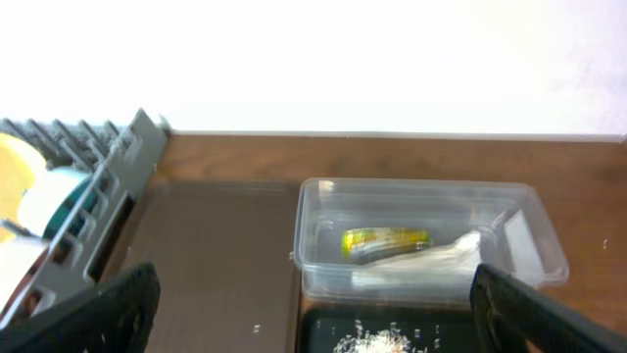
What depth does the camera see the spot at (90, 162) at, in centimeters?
Roughly 59.4 centimeters.
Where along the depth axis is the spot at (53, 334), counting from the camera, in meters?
It's roughly 0.059 meters from the lens.
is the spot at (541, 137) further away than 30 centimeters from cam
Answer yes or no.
Yes.
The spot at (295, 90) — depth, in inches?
It's 22.3 inches away.
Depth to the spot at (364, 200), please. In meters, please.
The camera is 0.493 meters from the spot at (364, 200).
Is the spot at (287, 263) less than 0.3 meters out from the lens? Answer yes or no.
No.
